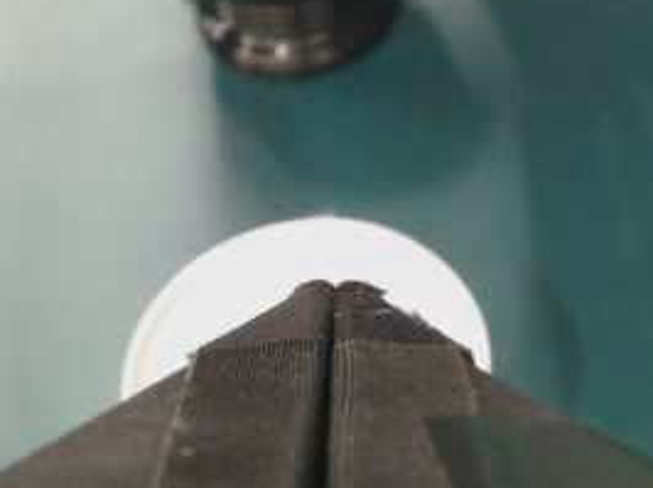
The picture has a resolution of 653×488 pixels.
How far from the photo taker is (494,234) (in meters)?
0.42

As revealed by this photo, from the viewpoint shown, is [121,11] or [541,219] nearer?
[541,219]

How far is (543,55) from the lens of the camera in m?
0.46

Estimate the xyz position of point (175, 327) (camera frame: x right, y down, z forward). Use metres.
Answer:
(-0.034, 0.019, 0.349)

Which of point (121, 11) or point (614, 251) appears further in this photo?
point (121, 11)

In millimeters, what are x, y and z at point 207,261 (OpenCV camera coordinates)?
(-27, 4, 348)

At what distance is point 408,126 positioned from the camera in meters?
0.45

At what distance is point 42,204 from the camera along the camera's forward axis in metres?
0.45

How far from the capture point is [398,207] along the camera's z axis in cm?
43.1

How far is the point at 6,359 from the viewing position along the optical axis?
414 mm

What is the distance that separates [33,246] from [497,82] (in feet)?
0.47

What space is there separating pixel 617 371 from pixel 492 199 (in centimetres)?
6.5

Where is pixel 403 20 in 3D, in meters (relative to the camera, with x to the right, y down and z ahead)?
(0.024, -0.068, 0.475)

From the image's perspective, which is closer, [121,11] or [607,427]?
[607,427]

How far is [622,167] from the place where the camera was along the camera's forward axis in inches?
16.99

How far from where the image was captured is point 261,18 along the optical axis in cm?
43.6

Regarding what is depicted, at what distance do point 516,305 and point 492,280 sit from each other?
0.034 ft

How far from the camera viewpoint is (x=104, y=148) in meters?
0.46

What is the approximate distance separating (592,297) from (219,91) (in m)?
0.13

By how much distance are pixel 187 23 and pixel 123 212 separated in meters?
0.07

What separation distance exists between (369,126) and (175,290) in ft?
0.40
